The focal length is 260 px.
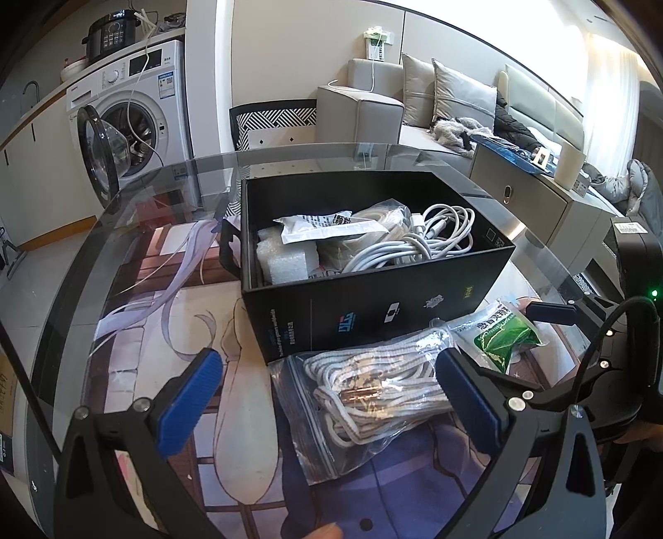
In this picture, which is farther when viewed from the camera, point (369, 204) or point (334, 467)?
point (369, 204)

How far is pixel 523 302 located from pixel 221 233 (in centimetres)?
28.3

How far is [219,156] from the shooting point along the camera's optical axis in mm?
447

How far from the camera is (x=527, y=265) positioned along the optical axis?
0.25 m

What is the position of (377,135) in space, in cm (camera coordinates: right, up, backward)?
(17.6, 51.9, -83.1)

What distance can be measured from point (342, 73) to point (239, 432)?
1718 mm

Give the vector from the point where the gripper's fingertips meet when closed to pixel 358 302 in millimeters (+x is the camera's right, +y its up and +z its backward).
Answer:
(15, 21, -1)

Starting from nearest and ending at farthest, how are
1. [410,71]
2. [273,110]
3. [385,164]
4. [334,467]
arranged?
[334,467] < [385,164] < [410,71] < [273,110]

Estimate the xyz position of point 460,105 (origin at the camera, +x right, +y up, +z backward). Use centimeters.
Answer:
(70.3, 91.4, -100.8)

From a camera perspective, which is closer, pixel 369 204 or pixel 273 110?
pixel 369 204

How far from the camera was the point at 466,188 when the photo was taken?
40.5 cm

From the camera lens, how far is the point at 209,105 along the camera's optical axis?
30.90 inches

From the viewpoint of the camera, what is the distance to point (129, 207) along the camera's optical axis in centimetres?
30.4

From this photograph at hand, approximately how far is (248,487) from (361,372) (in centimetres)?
9.6

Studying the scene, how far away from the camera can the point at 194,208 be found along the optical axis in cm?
29.3

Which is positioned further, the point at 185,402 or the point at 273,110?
the point at 273,110

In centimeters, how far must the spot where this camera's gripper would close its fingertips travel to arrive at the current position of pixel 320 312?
1.7

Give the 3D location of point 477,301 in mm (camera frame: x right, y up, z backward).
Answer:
(119, -21, -181)

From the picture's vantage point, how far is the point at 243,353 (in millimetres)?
161

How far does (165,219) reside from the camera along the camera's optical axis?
0.28m

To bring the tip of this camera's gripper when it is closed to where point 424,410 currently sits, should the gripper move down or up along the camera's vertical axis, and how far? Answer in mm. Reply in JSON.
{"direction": "down", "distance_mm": 41}

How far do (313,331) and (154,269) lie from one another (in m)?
0.18

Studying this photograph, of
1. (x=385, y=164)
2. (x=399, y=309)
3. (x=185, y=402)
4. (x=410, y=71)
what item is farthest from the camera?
(x=410, y=71)

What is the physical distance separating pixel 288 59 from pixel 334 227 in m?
1.56

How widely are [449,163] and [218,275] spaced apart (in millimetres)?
1095

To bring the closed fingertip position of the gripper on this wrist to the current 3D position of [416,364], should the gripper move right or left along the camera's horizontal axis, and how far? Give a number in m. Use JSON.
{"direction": "right", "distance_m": 0.052}

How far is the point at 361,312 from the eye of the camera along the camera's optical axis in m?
0.14
